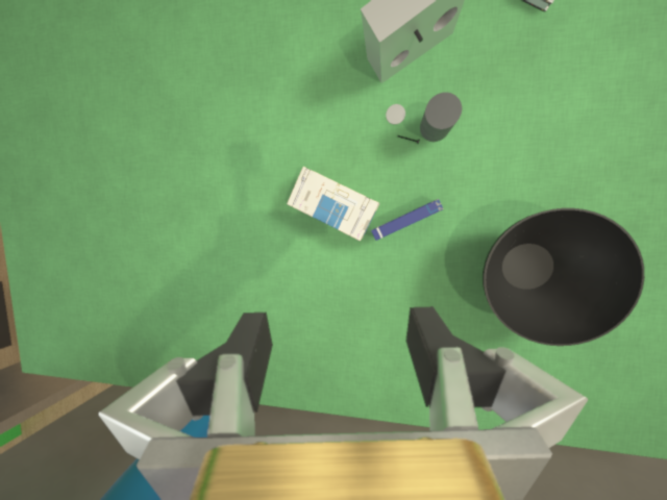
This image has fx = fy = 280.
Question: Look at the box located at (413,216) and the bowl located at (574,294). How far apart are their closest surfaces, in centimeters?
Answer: 6.0 cm

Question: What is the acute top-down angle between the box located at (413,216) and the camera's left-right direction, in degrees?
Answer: 26 deg

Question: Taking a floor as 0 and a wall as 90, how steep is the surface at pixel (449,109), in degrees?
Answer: 0 deg

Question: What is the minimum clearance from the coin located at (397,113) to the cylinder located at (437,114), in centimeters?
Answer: 2.0 cm

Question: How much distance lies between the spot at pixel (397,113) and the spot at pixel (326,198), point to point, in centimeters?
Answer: 13.4 cm

